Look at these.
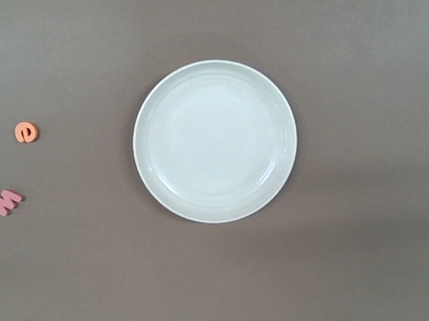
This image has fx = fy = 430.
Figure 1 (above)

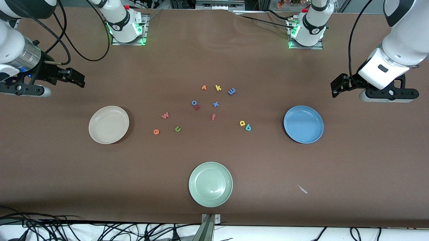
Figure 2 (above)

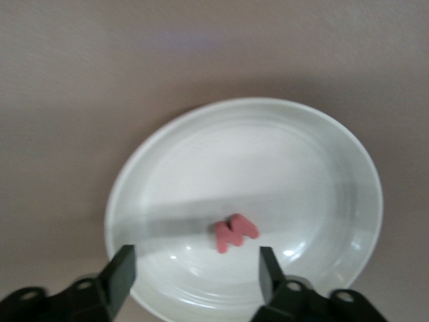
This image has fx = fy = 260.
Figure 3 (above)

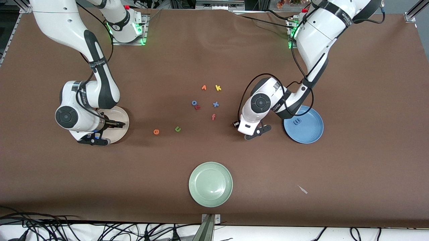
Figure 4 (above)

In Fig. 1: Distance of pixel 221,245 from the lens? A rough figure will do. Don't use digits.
five hundred sixty-three millimetres

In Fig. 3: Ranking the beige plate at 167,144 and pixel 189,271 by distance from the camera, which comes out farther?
pixel 189,271

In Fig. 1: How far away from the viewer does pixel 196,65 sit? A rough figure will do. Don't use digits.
five hundred millimetres

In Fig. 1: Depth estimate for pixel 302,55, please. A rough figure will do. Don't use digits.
five hundred thirty-two millimetres

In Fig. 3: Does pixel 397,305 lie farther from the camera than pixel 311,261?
yes

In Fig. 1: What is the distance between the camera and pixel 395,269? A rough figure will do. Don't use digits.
five hundred eighty-six millimetres

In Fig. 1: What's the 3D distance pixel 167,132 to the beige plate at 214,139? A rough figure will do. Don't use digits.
fifty-nine millimetres

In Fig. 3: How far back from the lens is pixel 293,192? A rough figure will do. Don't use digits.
two hundred one millimetres

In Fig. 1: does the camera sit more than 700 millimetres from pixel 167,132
no

